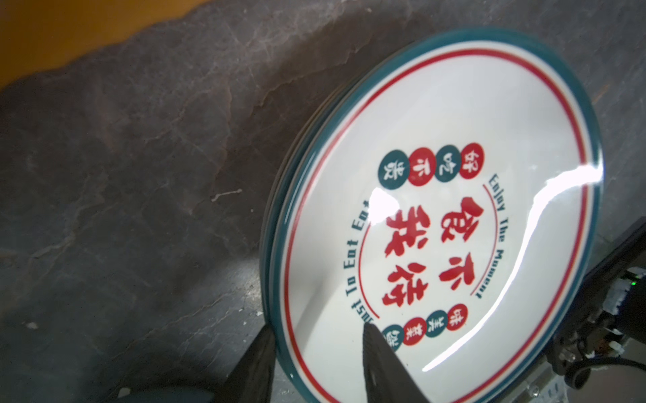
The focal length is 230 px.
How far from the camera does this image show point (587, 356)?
8.99 inches

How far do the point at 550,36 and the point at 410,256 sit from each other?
0.177 m

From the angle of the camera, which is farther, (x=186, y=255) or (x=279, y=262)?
(x=186, y=255)

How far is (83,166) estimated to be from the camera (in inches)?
3.79

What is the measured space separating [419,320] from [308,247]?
91mm

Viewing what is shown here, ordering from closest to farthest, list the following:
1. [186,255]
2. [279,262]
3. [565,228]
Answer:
1. [279,262]
2. [186,255]
3. [565,228]

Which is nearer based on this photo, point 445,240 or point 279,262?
point 279,262

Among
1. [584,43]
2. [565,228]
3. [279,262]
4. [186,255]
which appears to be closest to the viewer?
[279,262]

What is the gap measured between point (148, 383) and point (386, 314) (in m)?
0.136

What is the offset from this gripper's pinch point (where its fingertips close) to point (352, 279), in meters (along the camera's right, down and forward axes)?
(0.017, -0.015, 0.022)

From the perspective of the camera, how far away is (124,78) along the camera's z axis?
0.094 metres

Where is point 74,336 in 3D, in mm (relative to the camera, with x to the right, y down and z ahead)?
(-118, 59, 108)

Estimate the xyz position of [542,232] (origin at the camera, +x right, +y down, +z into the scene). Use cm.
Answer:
(14.4, 1.7, 14.6)

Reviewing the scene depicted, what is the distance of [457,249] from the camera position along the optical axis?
0.449 ft

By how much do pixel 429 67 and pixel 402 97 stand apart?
15mm

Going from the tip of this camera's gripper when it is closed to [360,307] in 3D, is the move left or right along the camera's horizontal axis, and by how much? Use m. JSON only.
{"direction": "right", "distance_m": 0.023}

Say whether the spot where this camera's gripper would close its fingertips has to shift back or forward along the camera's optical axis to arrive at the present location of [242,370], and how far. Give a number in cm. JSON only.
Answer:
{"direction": "back", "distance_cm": 2.7}

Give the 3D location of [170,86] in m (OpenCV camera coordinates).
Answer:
(-0.066, -0.049, 0.099)

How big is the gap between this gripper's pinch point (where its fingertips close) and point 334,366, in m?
0.034

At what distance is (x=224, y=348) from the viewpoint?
0.132 meters

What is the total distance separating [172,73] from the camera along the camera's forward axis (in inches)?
3.88

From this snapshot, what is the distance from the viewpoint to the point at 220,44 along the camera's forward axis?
0.102 m

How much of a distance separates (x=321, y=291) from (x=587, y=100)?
0.164m

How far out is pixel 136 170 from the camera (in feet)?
0.334

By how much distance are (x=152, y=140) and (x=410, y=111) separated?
11.7 cm

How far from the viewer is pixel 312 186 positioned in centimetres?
9.1

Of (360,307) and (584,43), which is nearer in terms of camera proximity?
(360,307)
